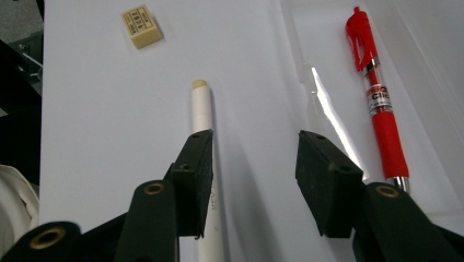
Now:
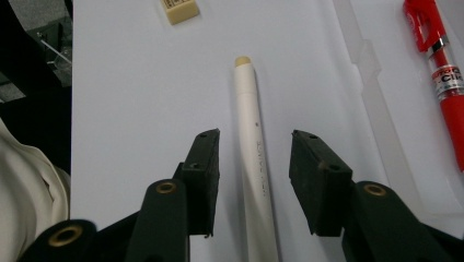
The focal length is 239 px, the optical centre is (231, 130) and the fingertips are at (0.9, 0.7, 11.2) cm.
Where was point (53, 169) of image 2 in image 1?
[29, 187]
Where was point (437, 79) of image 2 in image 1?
[369, 96]
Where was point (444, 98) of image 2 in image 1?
[375, 113]
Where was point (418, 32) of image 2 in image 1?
[356, 52]
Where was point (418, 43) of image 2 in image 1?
[356, 63]
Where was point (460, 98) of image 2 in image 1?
[386, 114]
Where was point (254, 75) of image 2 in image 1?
[210, 97]
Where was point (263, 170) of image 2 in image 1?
[213, 186]
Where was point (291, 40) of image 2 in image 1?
[246, 63]
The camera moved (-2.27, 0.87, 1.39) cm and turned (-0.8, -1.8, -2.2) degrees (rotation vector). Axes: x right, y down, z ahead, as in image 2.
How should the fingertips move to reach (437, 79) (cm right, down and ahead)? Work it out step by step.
In image 1: (369, 96)
Lens distortion: small
With the camera's turn undone = (369, 96) rotated by (0.8, 1.8, 2.2) degrees = (381, 97)
Parallax in x = 381 − 437 = -56 px
Pixels from centre = 381 − 231 = 150 px
Depth = (focal length × move right − pixels from centre × move ahead) ÷ parallax = (239 × (-2.27) − 150 × 1.39) ÷ (-56) = (-542.53 − 208.5) ÷ (-56) = -751.03 ÷ (-56) = 13.4 cm
Right of the camera ≈ 11.7 cm
Down from the camera ≈ -2.9 cm
From the fingertips = (right, down, depth) − fingertips = (11.7, -2.9, 13.4) − (0.9, 0.7, 11.2) = (10.8, -3.6, 2.2) cm
Would closing now pinch that exact spot? no
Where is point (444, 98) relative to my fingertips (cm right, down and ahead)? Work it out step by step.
In image 1: (375, 113)
Lens distortion: small
With the camera's turn undone = (375, 113) rotated by (0.8, 1.8, 2.2) degrees = (386, 115)
Parallax in x = 386 − 444 = -58 px
Pixels from centre = 386 − 231 = 155 px
Depth = (focal length × move right − pixels from centre × move ahead) ÷ parallax = (239 × (-2.27) − 155 × 1.39) ÷ (-58) = (-542.53 − 215.45) ÷ (-58) = -757.98 ÷ (-58) = 13.1 cm
Right of the camera = (x − centre x) × depth ÷ focal length = (444 − 231) × 13.1 ÷ 239 = 11.7 cm
Down from the camera = (y − centre y) × depth ÷ focal length = (98 − 130) × 13.1 ÷ 239 = -1.8 cm
From the fingertips = (right, down, depth) − fingertips = (11.7, -1.8, 13.1) − (0.9, 0.7, 11.2) = (10.8, -2.5, 1.9) cm
Would closing now pinch that exact spot? no
